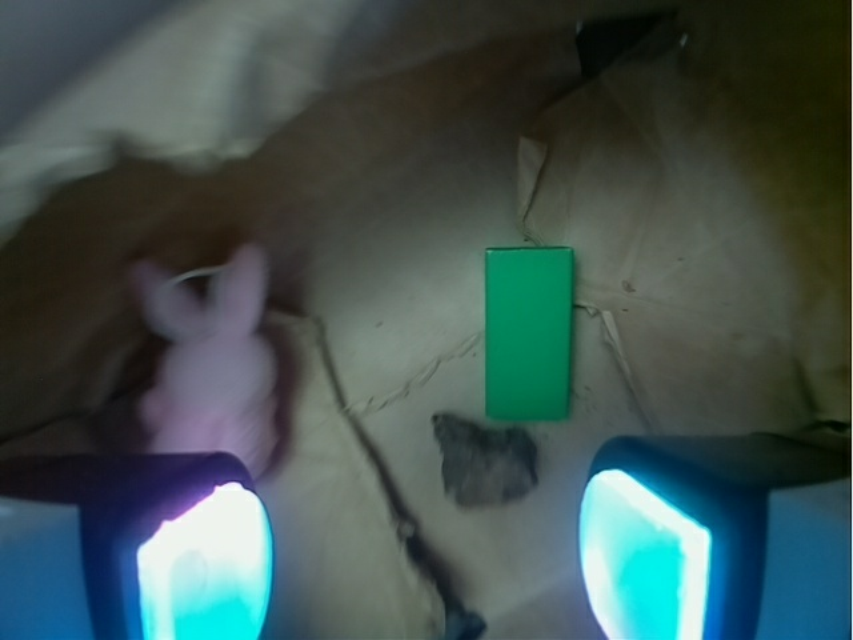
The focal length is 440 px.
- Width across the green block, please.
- 0.030 m.
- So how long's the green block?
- 0.061 m.
